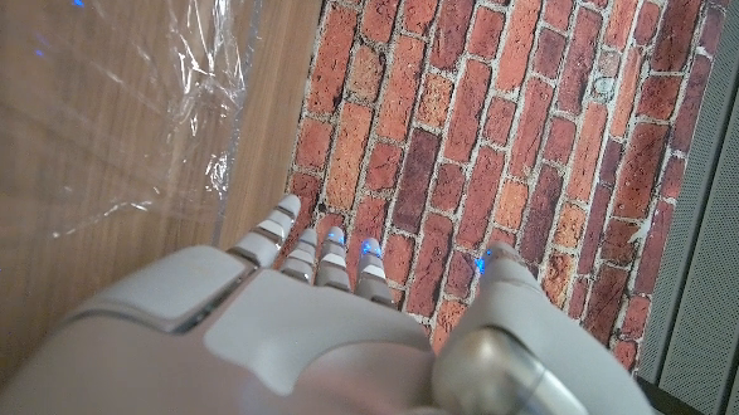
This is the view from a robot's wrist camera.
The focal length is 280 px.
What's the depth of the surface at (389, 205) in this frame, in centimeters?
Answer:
About 54.5 centimeters.
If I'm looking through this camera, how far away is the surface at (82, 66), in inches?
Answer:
About 4.7 inches.
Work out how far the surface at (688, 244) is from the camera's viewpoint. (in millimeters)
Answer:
About 1186 millimeters.
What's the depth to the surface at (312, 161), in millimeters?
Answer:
About 531 millimeters.
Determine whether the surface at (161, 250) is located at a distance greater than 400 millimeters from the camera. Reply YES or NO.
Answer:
NO.
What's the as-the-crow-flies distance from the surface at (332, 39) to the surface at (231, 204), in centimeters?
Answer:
About 38.0 centimeters.
